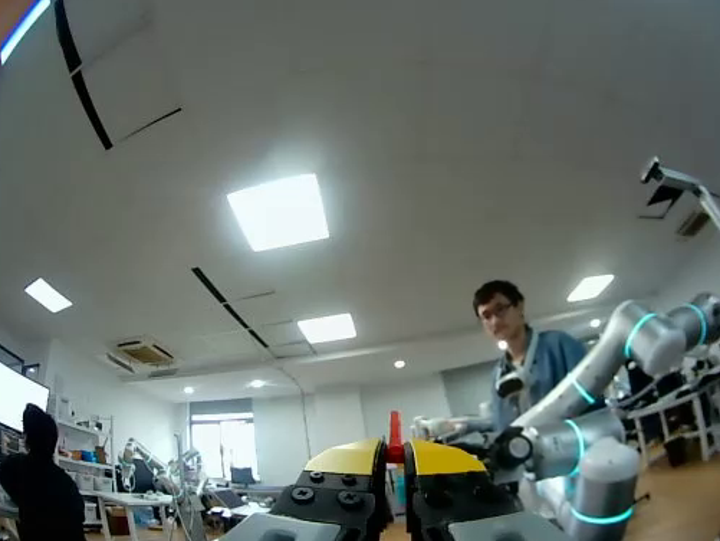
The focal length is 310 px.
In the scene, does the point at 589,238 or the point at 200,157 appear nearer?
the point at 200,157

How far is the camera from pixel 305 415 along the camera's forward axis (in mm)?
4900

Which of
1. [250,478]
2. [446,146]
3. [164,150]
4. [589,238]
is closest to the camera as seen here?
[164,150]

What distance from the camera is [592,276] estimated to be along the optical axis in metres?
3.399

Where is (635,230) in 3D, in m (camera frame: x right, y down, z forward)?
(3.362, -0.647, 2.608)

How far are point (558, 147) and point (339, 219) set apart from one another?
66.12 inches

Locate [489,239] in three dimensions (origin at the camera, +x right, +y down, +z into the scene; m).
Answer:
(1.144, -0.300, 2.547)

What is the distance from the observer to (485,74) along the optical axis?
131.5cm

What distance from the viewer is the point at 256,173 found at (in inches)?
67.32

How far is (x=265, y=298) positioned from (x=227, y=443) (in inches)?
152.91

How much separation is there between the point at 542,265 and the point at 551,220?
0.802 meters

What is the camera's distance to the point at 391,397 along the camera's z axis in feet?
15.992

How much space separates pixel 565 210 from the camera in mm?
2300

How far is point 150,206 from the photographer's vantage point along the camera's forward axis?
1674 mm

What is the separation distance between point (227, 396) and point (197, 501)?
303.8 centimetres

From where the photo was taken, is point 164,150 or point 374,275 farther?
point 374,275

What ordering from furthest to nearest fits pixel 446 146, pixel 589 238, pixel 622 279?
pixel 622 279 → pixel 589 238 → pixel 446 146

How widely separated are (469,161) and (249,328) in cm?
274.1

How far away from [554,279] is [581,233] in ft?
3.054

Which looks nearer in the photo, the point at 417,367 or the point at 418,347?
the point at 418,347

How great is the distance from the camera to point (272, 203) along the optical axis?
1.864 metres

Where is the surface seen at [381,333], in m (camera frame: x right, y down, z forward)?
(0.269, 0.791, 3.794)

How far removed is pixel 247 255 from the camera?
2290 mm
